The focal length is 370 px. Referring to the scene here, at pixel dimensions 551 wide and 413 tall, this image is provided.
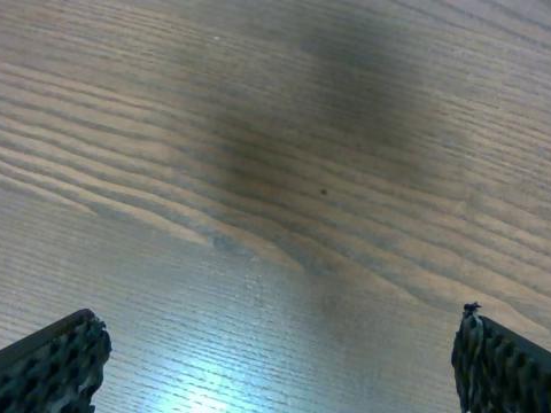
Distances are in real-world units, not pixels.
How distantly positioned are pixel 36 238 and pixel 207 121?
0.130 m

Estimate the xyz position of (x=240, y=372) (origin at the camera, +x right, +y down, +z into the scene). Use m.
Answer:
(-0.021, 0.100, 0.225)

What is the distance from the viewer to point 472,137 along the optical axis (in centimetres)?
24.5

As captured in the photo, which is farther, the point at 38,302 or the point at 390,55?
the point at 390,55

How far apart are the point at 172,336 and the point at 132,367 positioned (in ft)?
0.098

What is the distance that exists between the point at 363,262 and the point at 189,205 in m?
0.115

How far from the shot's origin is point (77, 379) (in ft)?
0.279

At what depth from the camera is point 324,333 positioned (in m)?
0.228

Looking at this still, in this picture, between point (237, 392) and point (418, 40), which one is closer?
point (237, 392)

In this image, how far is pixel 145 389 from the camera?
0.734 ft

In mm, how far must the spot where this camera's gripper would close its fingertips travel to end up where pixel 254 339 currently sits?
141

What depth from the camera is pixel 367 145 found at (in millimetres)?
244

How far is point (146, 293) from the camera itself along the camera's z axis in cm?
23.1

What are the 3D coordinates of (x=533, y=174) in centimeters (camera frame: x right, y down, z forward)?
(17.1, -2.1, 24.1)

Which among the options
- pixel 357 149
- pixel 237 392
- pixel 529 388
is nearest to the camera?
pixel 529 388

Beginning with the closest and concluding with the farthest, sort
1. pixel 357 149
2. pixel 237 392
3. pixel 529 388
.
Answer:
pixel 529 388 → pixel 237 392 → pixel 357 149

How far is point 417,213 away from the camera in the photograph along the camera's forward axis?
0.780 ft

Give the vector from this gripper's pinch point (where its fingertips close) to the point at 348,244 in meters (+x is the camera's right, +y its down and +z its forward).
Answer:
(0.045, -0.010, 0.140)

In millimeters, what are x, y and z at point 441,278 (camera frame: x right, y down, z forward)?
(105, 45, 232)

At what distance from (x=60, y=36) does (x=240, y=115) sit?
0.442 feet

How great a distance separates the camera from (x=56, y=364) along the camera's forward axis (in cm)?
7.8

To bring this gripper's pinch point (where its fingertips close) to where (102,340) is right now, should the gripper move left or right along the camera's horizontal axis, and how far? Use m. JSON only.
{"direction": "left", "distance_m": 0.046}

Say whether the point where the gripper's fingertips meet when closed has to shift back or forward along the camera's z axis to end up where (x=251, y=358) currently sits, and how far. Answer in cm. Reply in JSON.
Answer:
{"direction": "forward", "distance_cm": 13.1}

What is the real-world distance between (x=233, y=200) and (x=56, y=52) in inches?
6.18

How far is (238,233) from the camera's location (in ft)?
0.775
